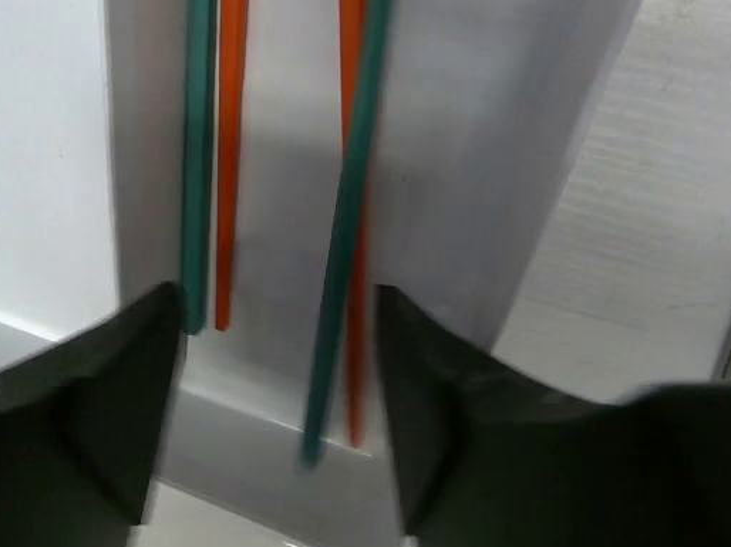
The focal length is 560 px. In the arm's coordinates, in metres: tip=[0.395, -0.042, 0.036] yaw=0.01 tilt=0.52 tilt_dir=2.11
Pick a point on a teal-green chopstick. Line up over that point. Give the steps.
Teal-green chopstick: pixel (351, 191)
Going straight down, the gripper lands at: (303, 254)
Error right in the picture ≈ 0.014 m
Error up in the picture ≈ 0.023 m
Picture right, in the arm's axes = (cos(yaw), sin(yaw)) = (cos(0.01), sin(0.01)) = (1.000, 0.010)
Picture up, in the arm's axes = (-sin(yaw), cos(yaw)) = (-0.010, 1.000)
Move = error right × picture right + error up × picture up = 0.014 × (1.000, 0.010) + 0.023 × (-0.010, 1.000) = (0.014, 0.023) m
Goal = tip + move = (0.395, -0.042) + (0.014, 0.023) = (0.409, -0.019) m
Distance to move = √(0.014² + 0.023²) = 0.027 m
Lined up before the move (within 0.02 m)? 0.027 ≥ 0.02, so no
